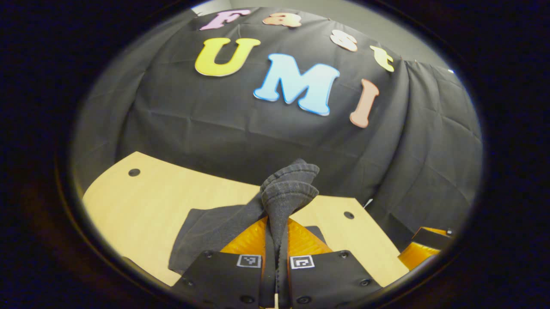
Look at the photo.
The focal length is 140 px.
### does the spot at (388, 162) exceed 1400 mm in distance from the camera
no

